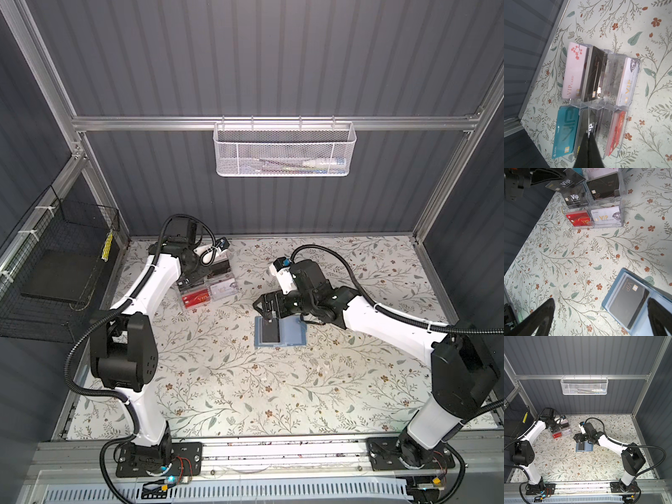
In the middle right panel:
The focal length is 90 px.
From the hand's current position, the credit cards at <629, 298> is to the right.
